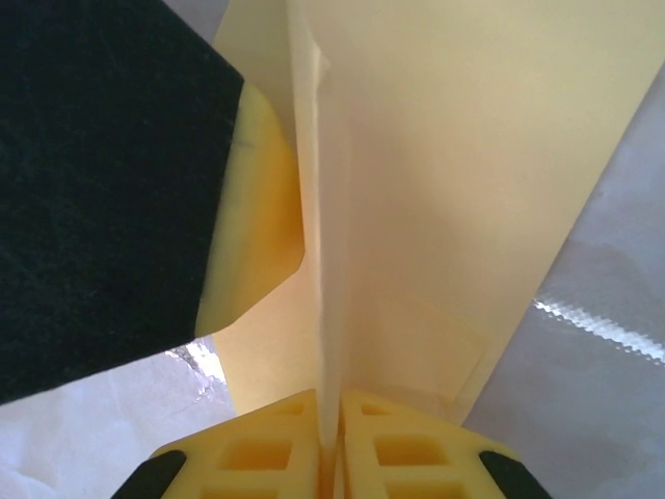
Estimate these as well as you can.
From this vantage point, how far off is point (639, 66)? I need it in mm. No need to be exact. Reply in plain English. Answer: It's 81 millimeters away.
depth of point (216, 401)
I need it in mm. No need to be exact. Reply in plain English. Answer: Roughly 106 millimeters from the viewpoint.
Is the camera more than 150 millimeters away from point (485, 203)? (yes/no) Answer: No
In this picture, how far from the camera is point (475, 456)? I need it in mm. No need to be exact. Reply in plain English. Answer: 61 millimeters from the camera.
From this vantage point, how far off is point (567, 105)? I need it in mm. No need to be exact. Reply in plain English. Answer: It's about 84 millimeters away.
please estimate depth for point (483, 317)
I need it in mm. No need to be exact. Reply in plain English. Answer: That's 89 millimeters.
